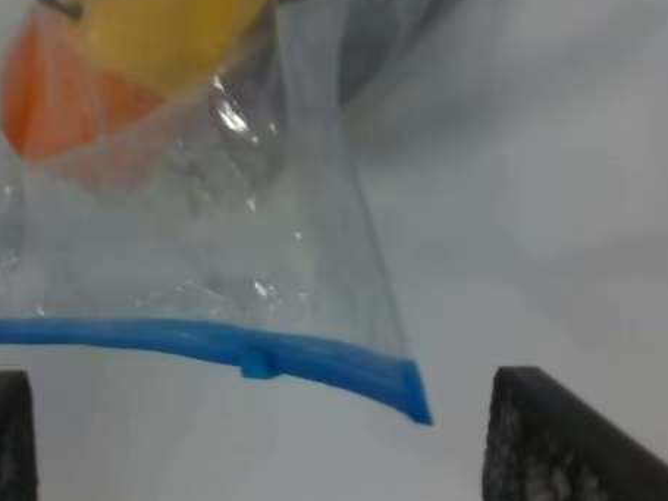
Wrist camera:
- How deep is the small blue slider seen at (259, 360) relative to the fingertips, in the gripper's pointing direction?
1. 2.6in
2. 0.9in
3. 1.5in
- 1.
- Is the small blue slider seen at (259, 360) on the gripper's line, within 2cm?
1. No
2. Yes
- 1.
